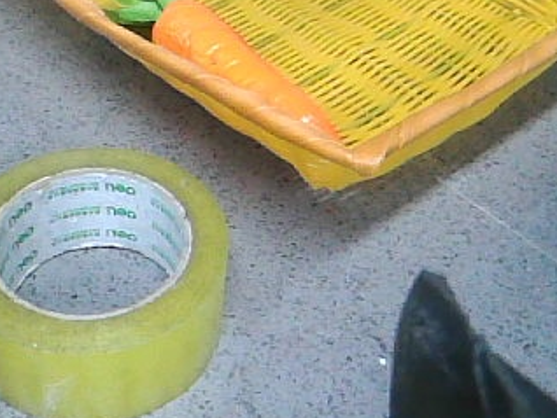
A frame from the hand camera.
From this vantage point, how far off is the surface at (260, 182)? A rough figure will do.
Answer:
Depth: 17 inches.
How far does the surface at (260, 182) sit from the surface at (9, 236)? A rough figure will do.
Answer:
approx 5 inches
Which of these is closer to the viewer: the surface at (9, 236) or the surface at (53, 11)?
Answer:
The surface at (9, 236), I think.
